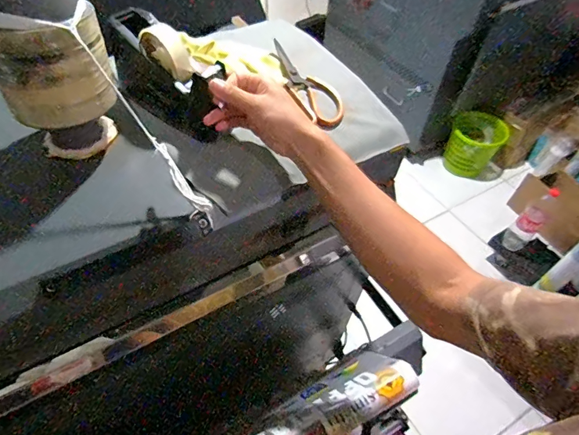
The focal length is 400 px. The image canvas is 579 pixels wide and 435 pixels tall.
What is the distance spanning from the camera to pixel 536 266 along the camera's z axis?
1.65 m

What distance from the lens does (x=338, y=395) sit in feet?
1.91

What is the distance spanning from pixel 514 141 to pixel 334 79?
68.76 inches

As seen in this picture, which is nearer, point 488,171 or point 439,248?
point 439,248

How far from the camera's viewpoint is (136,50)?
1.709 feet

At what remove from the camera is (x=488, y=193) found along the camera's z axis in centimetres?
201.1

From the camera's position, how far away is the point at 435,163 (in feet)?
6.84

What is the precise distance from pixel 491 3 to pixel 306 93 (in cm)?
139.9

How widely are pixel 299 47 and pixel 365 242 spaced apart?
15.36 inches

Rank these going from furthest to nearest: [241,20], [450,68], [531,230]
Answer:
1. [450,68]
2. [531,230]
3. [241,20]

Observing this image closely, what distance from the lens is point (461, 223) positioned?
1.90 m

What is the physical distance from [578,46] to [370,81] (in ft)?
3.77

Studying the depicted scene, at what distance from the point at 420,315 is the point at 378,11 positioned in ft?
5.58

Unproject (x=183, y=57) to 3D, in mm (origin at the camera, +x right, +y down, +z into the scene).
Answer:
(-138, -208, 513)

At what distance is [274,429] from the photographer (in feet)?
1.80

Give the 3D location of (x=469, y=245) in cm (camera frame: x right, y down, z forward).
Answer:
(83.8, 12.9, 191.4)

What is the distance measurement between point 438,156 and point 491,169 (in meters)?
0.27

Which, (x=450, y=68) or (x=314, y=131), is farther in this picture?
(x=450, y=68)

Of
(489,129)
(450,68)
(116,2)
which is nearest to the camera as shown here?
(116,2)

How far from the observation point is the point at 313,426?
0.54 m

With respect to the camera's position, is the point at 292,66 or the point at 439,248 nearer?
the point at 439,248

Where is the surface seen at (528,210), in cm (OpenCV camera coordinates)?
(88.4, -2.5, 153.5)

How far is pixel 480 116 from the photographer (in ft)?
6.45
